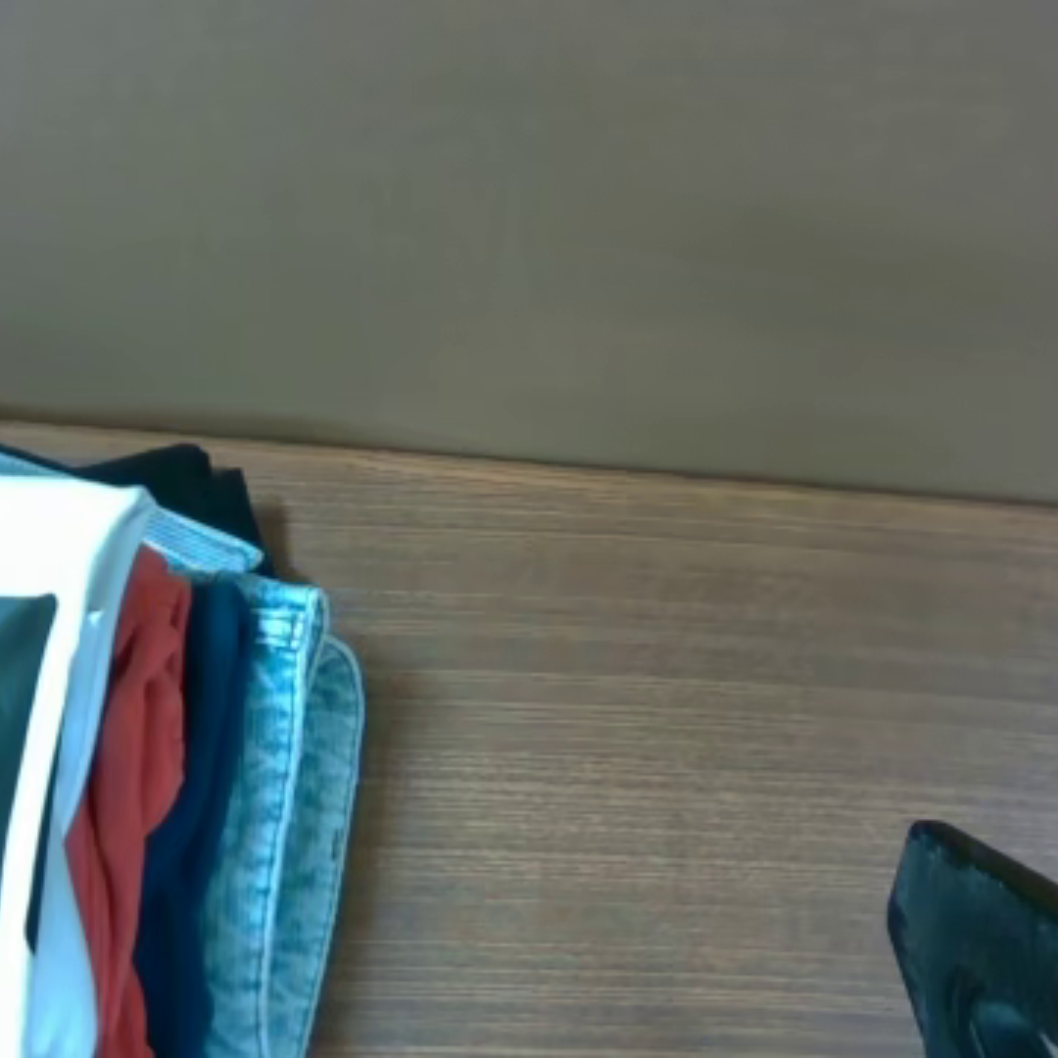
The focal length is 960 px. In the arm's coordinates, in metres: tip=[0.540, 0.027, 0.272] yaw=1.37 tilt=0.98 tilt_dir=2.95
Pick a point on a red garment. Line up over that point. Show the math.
Red garment: at (133, 780)
Where the gripper would land: (440, 1016)
Error right in the image ~ -0.083 m
Error up in the image ~ 0.052 m
Image right, in the arm's axes = (cos(yaw), sin(yaw)) = (cos(1.37), sin(1.37)) = (0.199, 0.980)
Image up, in the arm's axes = (-sin(yaw), cos(yaw)) = (-0.980, 0.199)
Move = error right * image right + error up * image up = -0.083 * (0.199, 0.980) + 0.052 * (-0.980, 0.199) = (-0.067, -0.071) m
New position = tip + move = (0.540, 0.027) + (-0.067, -0.071) = (0.473, -0.044) m
Length of the move = sqrt((-0.067)**2 + (-0.071)**2) = 0.098 m
Lined up to begin with (within 0.02 m)? 0.098 >= 0.02, so no
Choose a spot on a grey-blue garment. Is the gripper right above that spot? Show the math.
Grey-blue garment: at (271, 900)
Where the gripper would land: (440, 1016)
Error right in the image ~ -0.052 m
Error up in the image ~ 0.029 m
Image right, in the arm's axes = (cos(yaw), sin(yaw)) = (cos(1.37), sin(1.37)) = (0.199, 0.980)
Image up, in the arm's axes = (-sin(yaw), cos(yaw)) = (-0.980, 0.199)
Move = error right * image right + error up * image up = -0.052 * (0.199, 0.980) + 0.029 * (-0.980, 0.199) = (-0.039, -0.045) m
New position = tip + move = (0.540, 0.027) + (-0.039, -0.045) = (0.501, -0.018) m
Length of the move = sqrt((-0.039)**2 + (-0.045)**2) = 0.060 m
Lined up (within 0.02 m)? 0.060 >= 0.02, so no
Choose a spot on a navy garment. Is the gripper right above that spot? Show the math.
Navy garment: at (186, 839)
Where the gripper would land: (440, 1016)
Error right in the image ~ -0.074 m
Error up in the image ~ 0.043 m
Image right, in the arm's axes = (cos(yaw), sin(yaw)) = (cos(1.37), sin(1.37)) = (0.199, 0.980)
Image up, in the arm's axes = (-sin(yaw), cos(yaw)) = (-0.980, 0.199)
Move = error right * image right + error up * image up = -0.074 * (0.199, 0.980) + 0.043 * (-0.980, 0.199) = (-0.057, -0.064) m
New position = tip + move = (0.540, 0.027) + (-0.057, -0.064) = (0.483, -0.037) m
Length of the move = sqrt((-0.057)**2 + (-0.064)**2) = 0.086 m
Lined up (within 0.02 m)? 0.086 >= 0.02, so no
